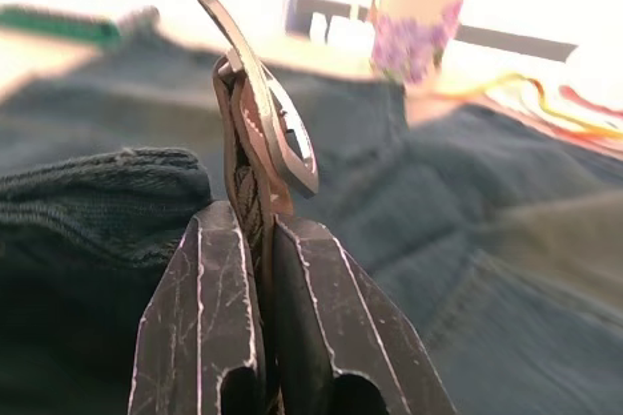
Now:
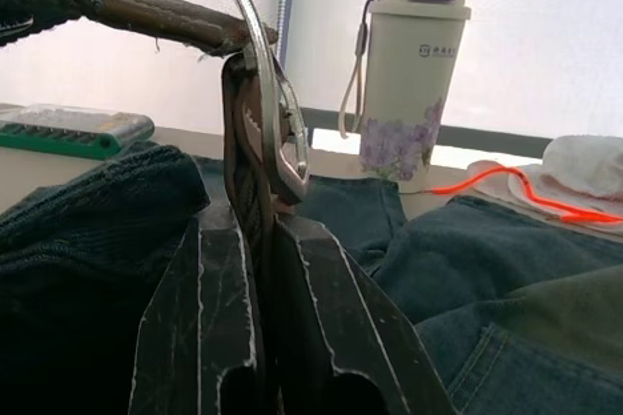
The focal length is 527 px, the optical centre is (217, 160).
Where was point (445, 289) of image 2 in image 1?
[430, 204]
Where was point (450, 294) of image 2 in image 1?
[434, 210]
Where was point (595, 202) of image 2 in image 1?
[611, 117]
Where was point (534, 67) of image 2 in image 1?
out of view
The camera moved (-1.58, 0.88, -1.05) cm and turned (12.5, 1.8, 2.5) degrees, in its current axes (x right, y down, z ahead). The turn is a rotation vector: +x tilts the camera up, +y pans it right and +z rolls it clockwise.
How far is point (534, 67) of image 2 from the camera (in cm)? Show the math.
Same point in image 1: out of view, so can't triangulate
Depth by eye ≈ 71.2 cm
